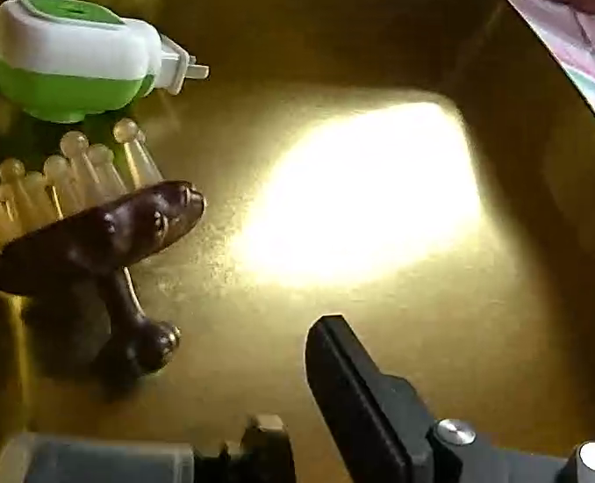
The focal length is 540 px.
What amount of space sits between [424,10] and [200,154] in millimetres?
151

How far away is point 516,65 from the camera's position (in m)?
0.276

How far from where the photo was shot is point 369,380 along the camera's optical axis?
91mm

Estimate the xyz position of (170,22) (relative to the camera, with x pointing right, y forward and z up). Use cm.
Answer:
(-5.4, 22.5, 9.9)

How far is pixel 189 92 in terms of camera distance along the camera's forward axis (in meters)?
0.230

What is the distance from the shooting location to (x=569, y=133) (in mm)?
253

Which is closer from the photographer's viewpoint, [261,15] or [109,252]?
[109,252]

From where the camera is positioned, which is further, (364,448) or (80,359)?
(80,359)

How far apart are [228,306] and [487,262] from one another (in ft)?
0.409

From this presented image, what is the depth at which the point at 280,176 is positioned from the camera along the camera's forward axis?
0.735 feet

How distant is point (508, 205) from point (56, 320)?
21.6 cm

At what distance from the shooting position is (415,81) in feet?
0.947

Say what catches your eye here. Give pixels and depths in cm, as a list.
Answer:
- golden tray (594,176): 24.3 cm

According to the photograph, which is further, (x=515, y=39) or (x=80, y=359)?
(x=515, y=39)

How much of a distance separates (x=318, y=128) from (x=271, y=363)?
0.368 ft

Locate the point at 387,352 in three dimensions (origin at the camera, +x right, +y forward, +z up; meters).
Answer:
(0.035, 0.202, -0.042)

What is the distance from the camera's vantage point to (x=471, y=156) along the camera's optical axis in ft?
0.892

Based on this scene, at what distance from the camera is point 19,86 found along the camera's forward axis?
6.14 inches
